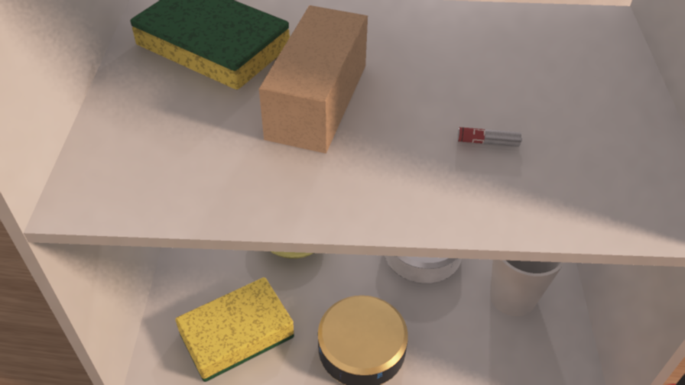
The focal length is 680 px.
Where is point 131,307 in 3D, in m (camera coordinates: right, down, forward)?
(-0.202, 0.110, 0.648)

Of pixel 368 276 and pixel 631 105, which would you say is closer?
pixel 631 105

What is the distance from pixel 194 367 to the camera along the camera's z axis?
0.645 metres

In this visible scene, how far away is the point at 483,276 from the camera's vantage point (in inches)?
28.36

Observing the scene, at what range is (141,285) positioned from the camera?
2.218 ft

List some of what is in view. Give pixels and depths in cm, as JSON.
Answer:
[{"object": "sponge", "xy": [235, 328], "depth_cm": 64.2}, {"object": "battery", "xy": [489, 137], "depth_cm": 48.1}, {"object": "can", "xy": [362, 341], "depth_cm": 62.7}]

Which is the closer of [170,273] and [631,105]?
[631,105]

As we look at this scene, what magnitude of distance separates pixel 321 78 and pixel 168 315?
1.123 feet

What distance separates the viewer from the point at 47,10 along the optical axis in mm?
451

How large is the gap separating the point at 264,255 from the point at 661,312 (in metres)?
0.394

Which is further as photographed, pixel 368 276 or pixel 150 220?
pixel 368 276

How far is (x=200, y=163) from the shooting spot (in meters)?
0.472

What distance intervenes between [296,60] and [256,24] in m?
0.091

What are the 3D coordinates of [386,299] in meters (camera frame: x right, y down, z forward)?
(0.045, 0.111, 0.700)

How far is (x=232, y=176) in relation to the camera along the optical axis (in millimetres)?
464

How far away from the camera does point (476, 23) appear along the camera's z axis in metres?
0.592

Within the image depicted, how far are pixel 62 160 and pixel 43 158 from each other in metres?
0.020

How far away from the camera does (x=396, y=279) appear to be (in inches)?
28.21
